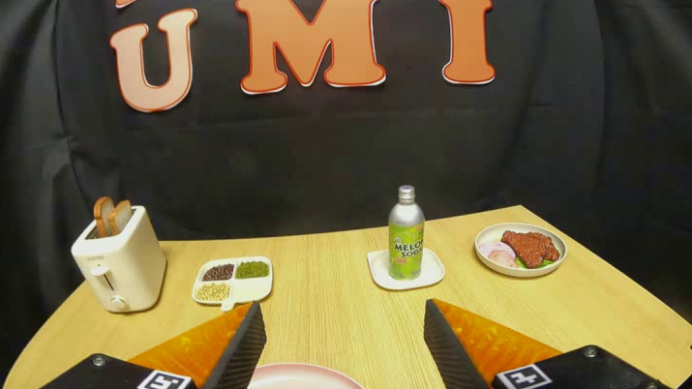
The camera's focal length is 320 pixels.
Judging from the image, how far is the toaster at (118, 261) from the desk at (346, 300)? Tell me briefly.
I get 38 cm.
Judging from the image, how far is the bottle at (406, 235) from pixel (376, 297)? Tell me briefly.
I get 13 cm.
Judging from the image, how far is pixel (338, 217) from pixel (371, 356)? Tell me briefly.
I get 49 cm.
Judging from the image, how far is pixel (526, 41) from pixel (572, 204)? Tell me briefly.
I get 60 cm.
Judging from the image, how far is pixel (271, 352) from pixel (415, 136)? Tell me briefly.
I get 63 cm.
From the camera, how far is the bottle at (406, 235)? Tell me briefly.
I'd say 49 cm.
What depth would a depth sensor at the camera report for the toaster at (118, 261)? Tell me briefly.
I'd say 39 cm.
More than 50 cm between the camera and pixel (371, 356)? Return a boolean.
False
